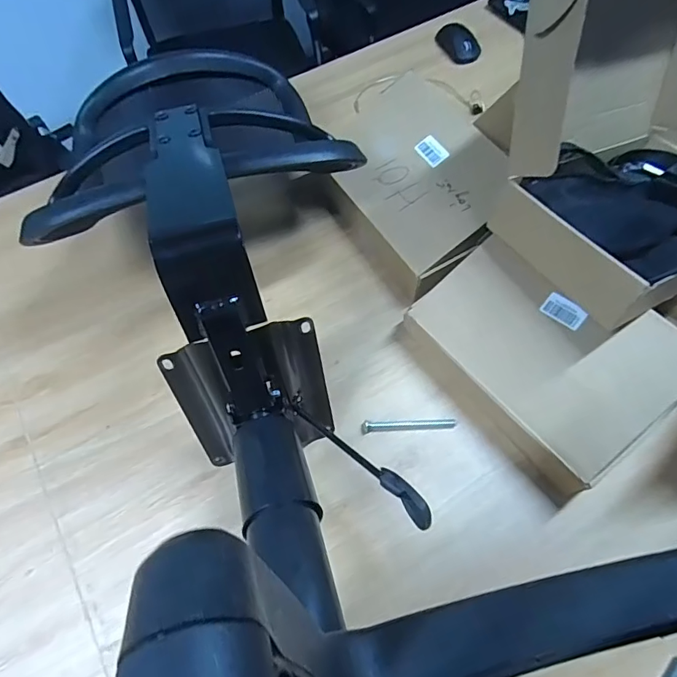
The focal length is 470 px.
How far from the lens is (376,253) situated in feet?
2.43

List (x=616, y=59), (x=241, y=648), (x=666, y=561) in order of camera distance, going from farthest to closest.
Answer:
(x=616, y=59)
(x=666, y=561)
(x=241, y=648)

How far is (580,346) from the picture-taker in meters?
0.56

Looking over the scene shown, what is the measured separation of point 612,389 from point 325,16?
63.20 inches

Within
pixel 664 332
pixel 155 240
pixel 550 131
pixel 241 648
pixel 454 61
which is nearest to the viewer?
pixel 241 648

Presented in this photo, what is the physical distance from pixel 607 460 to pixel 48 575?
0.67m

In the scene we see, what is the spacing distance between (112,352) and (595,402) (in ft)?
2.19

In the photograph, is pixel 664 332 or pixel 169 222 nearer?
pixel 169 222

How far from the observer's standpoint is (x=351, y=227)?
788mm

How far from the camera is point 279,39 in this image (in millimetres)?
1605

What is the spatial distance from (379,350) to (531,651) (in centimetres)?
42.2

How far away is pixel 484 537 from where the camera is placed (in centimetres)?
56.5

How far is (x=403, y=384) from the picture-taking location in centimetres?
65.4

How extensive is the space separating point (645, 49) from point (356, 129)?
1.334ft

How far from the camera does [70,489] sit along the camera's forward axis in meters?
0.60

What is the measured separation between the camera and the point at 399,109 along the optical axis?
741 millimetres

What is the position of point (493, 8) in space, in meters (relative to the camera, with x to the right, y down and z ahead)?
(0.352, -0.752, 1.063)

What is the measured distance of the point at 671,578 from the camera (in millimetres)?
274

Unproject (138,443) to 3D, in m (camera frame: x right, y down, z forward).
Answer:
(-0.269, 0.141, 0.627)

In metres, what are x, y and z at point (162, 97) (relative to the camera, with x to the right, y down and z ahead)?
(-0.303, -0.414, 0.803)

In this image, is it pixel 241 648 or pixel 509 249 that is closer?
pixel 241 648

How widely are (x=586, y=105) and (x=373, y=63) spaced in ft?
1.42

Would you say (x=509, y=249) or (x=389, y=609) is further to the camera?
(x=509, y=249)
